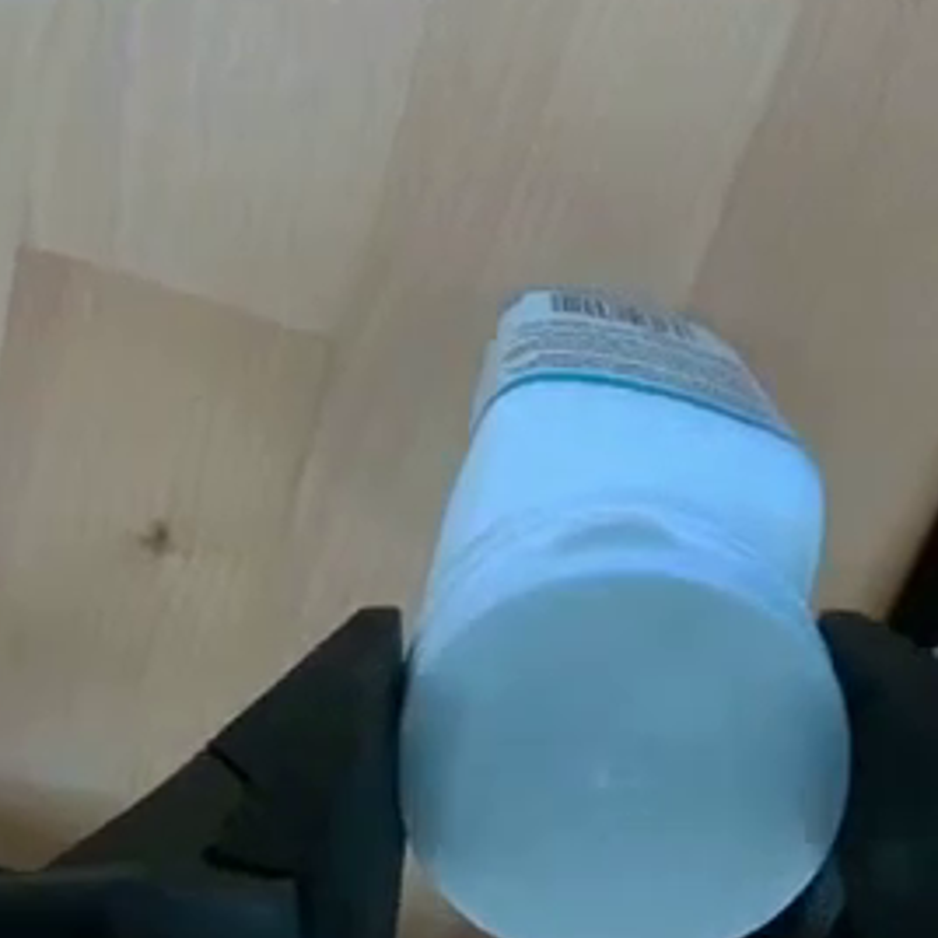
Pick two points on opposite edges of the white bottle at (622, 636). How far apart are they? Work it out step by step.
Actual size ≈ 3.3 cm
Edges: (428, 593), (835, 683)
Size in pixels = sqrt((835 - 428)^2 + (683 - 593)^2) = 417 px
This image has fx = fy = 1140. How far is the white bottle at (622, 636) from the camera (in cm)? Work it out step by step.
Distance = focal length * actual size / size in pixels = 1140 * 3.3 / 417 = 9.0 cm
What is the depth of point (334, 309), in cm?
18.3
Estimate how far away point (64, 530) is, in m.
0.198
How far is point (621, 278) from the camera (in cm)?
18.1
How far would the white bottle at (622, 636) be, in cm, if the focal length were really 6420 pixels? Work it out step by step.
Distance = focal length * actual size / size in pixels = 6420 * 3.3 / 417 = 50.8 cm
